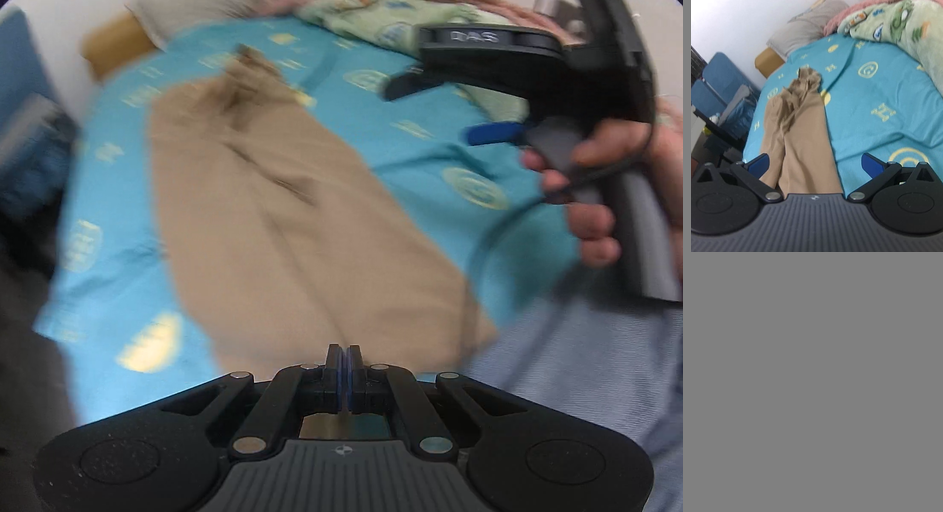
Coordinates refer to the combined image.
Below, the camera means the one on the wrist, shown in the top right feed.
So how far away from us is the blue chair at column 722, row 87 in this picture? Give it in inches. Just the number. 47.4
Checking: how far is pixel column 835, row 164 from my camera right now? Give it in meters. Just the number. 0.268
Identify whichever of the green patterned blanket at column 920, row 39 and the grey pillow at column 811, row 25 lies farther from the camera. grey pillow
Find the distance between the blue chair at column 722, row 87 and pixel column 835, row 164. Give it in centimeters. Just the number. 144.6
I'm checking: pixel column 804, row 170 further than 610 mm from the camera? No.
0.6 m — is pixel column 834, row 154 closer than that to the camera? Yes.
